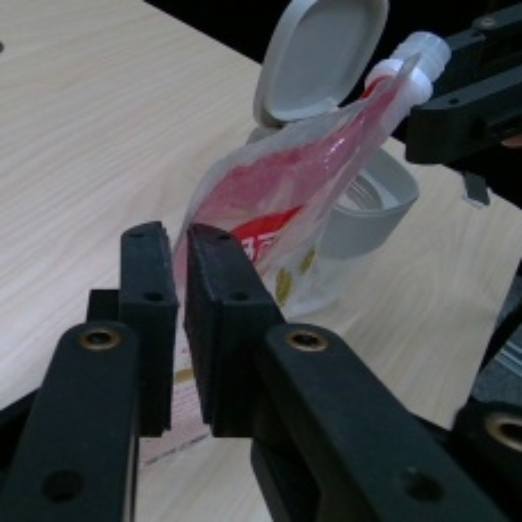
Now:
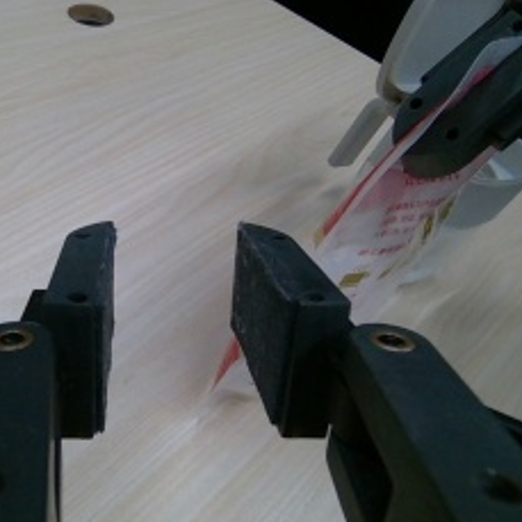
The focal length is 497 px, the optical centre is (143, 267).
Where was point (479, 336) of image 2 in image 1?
[385, 359]
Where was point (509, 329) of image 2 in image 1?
[414, 348]
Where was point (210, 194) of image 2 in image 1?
[104, 234]
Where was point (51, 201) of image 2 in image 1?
out of view
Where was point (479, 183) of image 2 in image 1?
[364, 216]
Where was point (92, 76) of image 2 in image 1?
out of view
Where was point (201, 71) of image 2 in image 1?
[97, 99]
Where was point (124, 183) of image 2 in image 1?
[9, 231]
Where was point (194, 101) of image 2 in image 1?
[89, 132]
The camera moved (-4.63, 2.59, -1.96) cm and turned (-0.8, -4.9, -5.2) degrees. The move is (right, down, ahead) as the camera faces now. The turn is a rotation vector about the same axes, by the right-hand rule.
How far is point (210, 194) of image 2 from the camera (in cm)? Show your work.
Same point in image 1: (104, 234)
Lens distortion: small
Without the rotation = (104, 234) rotated by (0.8, 4.9, 5.2) degrees = (150, 226)
Disparity in x = 150 − 210 = -60 px
Pixels from centre = 150 − 143 = 7 px
Depth = (focal length × move right − pixels from centre × move ahead) / disparity = (497 × (-4.63) − 7 × (-1.96)) / (-60) = (-2301.11 − (-13.72)) / (-60) = -2287.39 / (-60) = 38.1 cm
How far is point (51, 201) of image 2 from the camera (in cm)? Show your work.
Same point in image 1: out of view, so can't triangulate
Estimated depth ≈ 34.4 cm
